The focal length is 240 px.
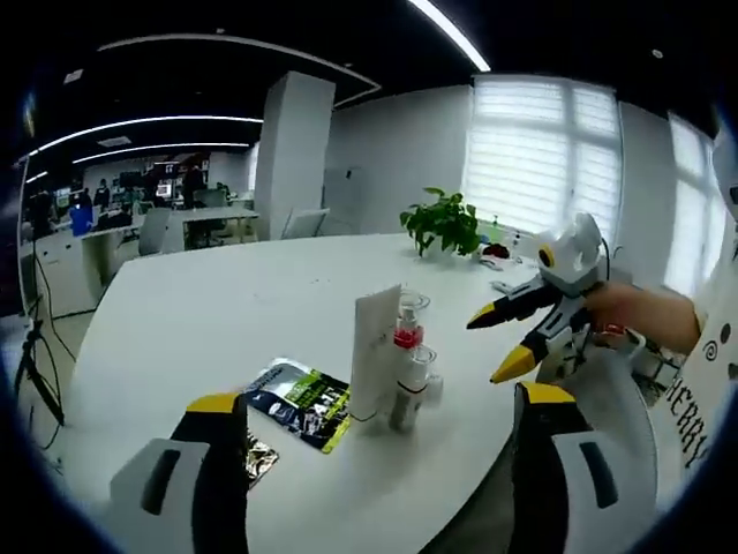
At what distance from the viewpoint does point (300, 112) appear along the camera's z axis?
2373mm

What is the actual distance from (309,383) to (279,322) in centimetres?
18.6

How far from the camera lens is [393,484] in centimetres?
18.7

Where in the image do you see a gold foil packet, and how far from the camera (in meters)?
[255,456], 0.188 meters

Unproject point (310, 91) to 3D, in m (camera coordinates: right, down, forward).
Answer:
(-0.797, -2.310, 2.332)

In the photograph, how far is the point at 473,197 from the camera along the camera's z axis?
7.816 ft

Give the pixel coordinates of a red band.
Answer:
[406, 335]

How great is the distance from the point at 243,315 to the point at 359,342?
37.2cm

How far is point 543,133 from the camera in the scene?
66.38 inches

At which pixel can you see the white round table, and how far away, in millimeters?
(196, 312), 433 millimeters

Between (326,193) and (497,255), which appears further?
(326,193)

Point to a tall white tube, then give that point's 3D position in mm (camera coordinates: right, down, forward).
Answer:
(375, 352), at (1, 68, 212)

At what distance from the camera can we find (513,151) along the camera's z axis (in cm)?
196.5

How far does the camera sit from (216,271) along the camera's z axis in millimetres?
661

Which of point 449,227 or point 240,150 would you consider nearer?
point 449,227

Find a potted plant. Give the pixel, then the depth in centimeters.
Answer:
(444, 222), 98.9 centimeters

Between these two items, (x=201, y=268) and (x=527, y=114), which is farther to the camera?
(x=527, y=114)

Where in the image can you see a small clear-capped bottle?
(413, 390)

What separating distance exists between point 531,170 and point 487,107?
2.886 feet

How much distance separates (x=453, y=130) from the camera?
234.6 centimetres

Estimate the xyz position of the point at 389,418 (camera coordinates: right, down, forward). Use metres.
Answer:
(0.018, 0.177, 0.269)

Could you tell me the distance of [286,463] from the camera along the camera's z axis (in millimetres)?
193

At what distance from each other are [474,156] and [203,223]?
3397 millimetres
